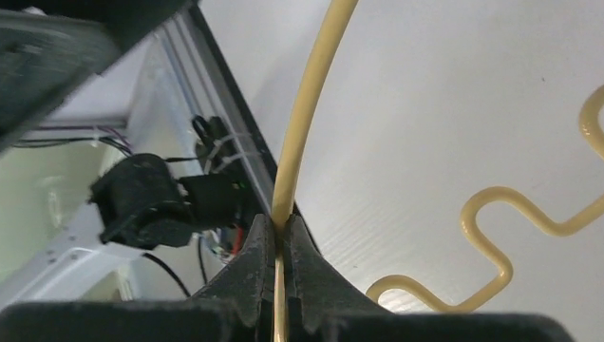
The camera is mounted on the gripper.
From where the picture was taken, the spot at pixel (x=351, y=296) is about 7.9 cm away.
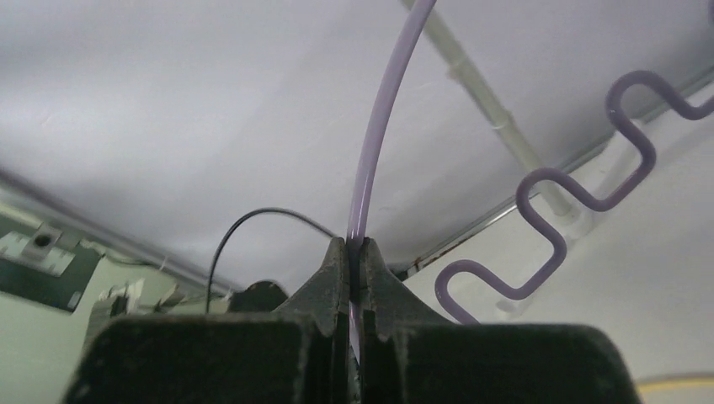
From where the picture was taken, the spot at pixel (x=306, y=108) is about 60.1 cm away.
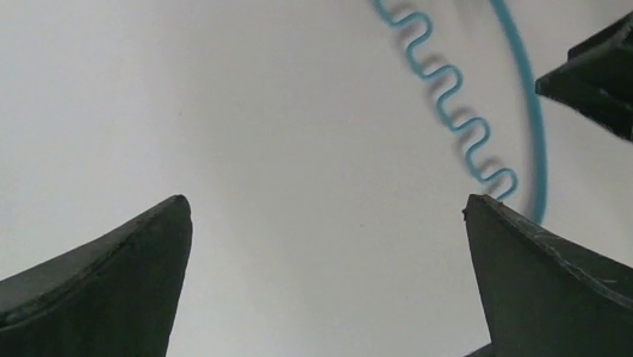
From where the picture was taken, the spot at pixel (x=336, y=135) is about 37.1 cm away.
